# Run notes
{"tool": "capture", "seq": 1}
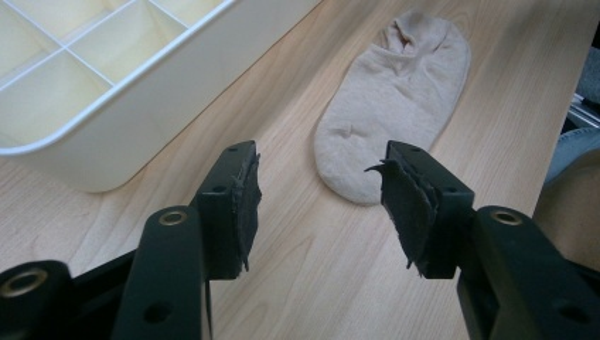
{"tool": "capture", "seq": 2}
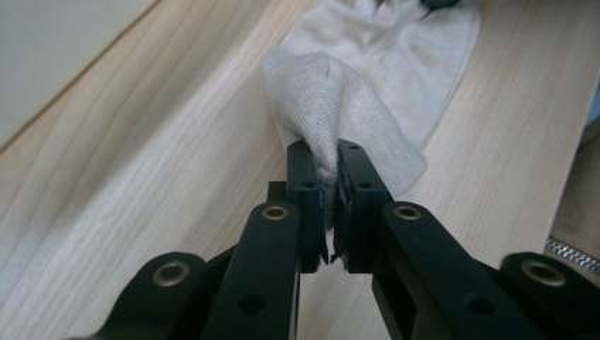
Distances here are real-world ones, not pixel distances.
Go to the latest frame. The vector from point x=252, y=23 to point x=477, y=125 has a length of 13.5 cm.
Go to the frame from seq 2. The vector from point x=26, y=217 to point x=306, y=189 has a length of 12.0 cm.
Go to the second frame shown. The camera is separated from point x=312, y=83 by 11.8 cm.
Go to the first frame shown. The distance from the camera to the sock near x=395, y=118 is 23.7 cm.
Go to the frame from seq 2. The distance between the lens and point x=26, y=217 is 12.4 cm.
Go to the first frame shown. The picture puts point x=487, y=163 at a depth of 23.2 cm.
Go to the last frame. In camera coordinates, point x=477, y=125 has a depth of 17.0 cm.
